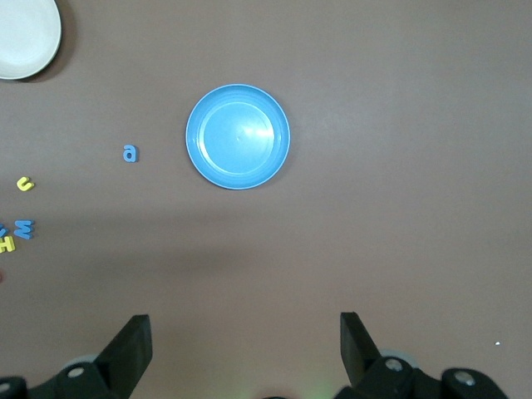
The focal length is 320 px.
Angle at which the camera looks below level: 83 deg
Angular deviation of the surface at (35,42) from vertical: 88 deg
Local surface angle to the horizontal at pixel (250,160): 1 deg
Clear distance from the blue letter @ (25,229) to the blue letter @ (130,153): 229 mm
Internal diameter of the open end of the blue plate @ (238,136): 182 mm
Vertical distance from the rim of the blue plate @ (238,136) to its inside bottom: 16 mm
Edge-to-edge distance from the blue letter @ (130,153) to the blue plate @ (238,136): 103 mm
